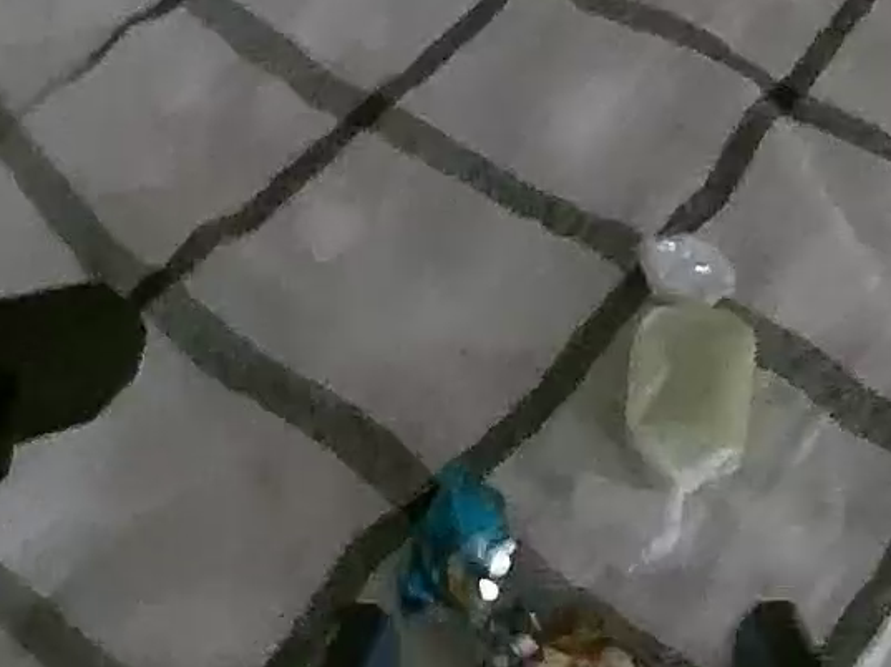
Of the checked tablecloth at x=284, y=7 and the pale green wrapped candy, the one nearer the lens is the pale green wrapped candy.
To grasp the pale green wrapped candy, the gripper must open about 0.02 m.
